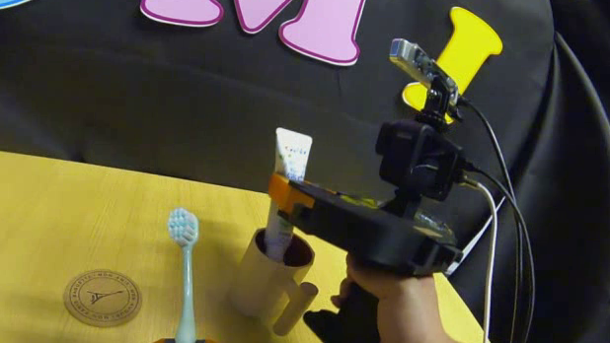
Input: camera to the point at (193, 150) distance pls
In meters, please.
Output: 0.54
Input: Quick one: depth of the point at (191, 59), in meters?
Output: 0.44
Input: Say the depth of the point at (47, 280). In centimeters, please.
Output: 24
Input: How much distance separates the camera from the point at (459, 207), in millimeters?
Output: 850
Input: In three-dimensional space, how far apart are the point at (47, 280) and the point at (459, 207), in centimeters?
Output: 96
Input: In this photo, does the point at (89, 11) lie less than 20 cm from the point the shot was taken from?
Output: No
